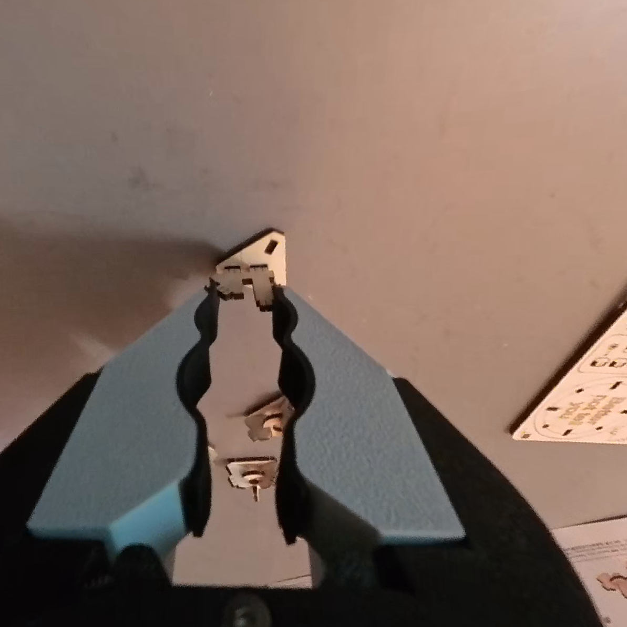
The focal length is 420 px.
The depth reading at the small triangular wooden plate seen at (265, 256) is 15.8 cm.
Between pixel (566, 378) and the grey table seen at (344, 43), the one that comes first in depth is the grey table seen at (344, 43).
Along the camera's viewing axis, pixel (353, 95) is 13.0 cm out.
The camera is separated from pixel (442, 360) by 21.2 cm.
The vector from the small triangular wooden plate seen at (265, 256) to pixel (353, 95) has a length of 5.9 cm.
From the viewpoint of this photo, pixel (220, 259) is 15.9 cm away.
